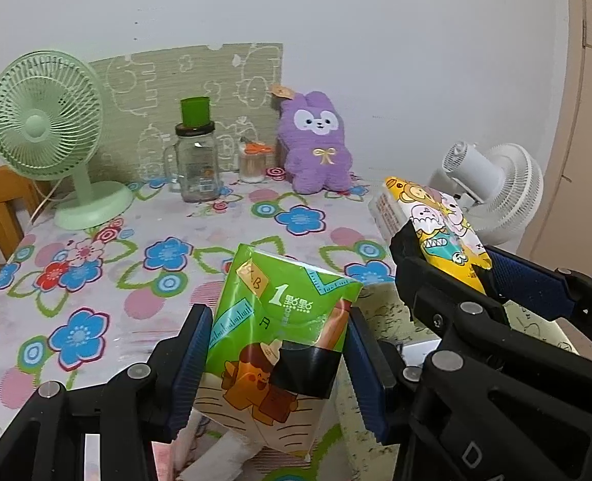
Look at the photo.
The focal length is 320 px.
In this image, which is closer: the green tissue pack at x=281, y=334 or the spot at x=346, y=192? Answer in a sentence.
The green tissue pack at x=281, y=334 is closest.
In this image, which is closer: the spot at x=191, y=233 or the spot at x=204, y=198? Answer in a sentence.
The spot at x=191, y=233 is closest.
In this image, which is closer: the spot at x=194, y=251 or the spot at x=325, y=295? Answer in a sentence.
The spot at x=325, y=295 is closest.
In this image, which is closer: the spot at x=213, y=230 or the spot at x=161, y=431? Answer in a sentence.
The spot at x=161, y=431 is closest.
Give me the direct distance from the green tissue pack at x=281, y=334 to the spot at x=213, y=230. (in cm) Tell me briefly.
39.4 cm or so.
